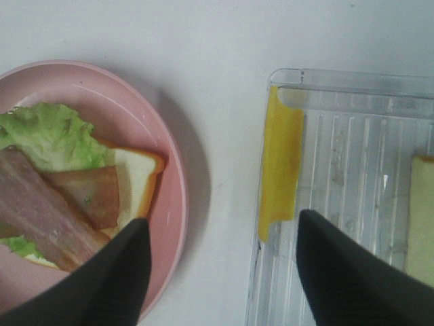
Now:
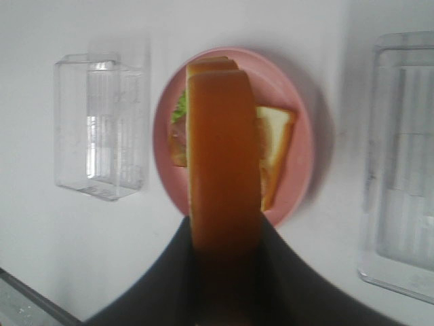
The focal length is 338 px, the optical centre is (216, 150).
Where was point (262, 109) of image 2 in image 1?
[119, 152]
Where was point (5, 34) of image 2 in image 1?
out of view
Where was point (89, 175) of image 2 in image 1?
out of view
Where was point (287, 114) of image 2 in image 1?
[153, 160]
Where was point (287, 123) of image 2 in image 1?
[152, 173]
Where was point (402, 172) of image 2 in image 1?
[289, 236]
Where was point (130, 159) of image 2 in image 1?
out of view
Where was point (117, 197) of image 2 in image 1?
out of view
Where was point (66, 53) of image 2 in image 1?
out of view
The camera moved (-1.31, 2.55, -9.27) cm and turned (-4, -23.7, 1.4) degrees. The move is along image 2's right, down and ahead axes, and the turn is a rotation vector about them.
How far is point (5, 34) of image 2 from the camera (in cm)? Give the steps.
Same point in image 1: out of view, so can't triangulate
Depth ≈ 67.0 cm
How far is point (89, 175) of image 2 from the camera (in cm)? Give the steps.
Same point in image 1: out of view, so can't triangulate
Depth ≈ 55.0 cm
